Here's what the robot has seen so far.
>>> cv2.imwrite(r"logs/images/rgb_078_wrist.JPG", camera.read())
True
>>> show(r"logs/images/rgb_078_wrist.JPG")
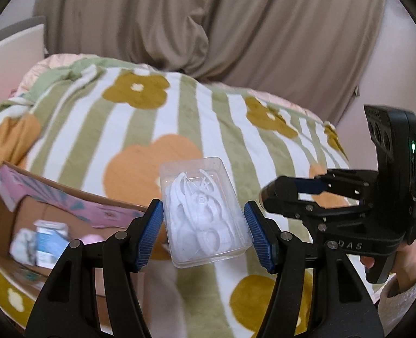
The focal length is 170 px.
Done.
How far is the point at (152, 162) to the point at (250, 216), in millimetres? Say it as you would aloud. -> three hundred one millimetres
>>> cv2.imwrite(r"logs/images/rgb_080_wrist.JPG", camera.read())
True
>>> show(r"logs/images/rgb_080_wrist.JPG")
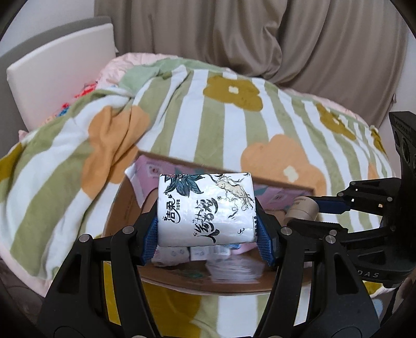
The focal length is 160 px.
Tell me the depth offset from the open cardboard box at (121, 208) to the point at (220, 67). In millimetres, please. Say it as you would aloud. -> five hundred twenty-six millimetres
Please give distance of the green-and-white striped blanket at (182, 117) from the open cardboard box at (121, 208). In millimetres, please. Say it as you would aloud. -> three hundred twenty-six millimetres
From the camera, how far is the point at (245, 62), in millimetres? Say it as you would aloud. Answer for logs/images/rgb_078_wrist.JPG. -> seven hundred seventy-eight millimetres
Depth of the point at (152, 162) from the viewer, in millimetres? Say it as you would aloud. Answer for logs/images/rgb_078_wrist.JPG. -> three hundred sixty-two millimetres
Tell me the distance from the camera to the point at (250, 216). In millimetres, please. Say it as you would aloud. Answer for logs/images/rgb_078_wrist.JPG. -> one hundred seven millimetres
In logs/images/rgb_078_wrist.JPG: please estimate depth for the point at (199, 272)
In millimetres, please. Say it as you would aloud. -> two hundred fifty-six millimetres
